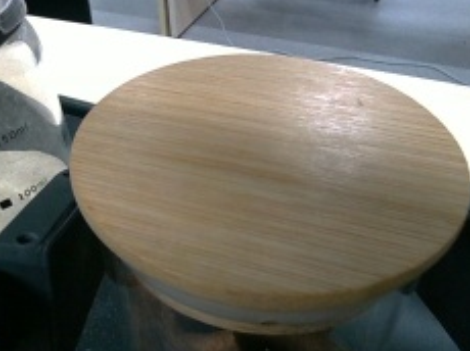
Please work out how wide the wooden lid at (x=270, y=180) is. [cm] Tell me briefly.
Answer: Around 5.1 centimeters, I'd say.
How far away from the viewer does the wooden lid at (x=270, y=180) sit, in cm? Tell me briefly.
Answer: The wooden lid at (x=270, y=180) sits about 5.9 centimeters away.
